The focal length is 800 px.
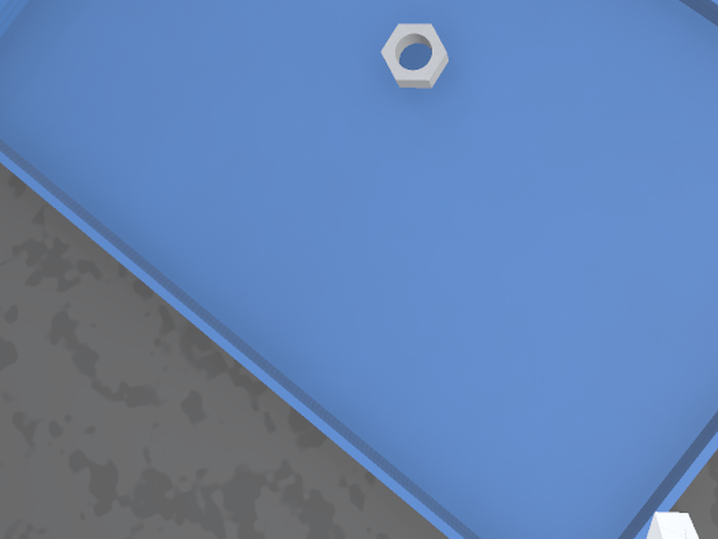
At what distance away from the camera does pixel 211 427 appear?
239mm

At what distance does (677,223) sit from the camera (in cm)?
21.4

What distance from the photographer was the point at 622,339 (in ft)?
0.707

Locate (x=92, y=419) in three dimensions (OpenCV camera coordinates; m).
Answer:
(-0.079, 0.044, 0.246)

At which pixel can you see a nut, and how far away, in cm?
(410, 37), 22.4 cm

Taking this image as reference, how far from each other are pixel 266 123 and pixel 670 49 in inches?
4.60

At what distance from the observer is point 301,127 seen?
0.234 meters

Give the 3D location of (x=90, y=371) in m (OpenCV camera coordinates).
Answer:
(-0.080, 0.030, 0.246)

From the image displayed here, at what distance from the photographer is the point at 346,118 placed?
0.761 feet

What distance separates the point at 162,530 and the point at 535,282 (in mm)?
129

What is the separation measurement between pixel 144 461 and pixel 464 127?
0.135 metres

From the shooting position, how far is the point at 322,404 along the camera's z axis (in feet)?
0.755

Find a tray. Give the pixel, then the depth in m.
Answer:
[457, 223], 0.225 m

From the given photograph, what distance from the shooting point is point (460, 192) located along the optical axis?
225mm

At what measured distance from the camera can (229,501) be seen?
0.778 ft
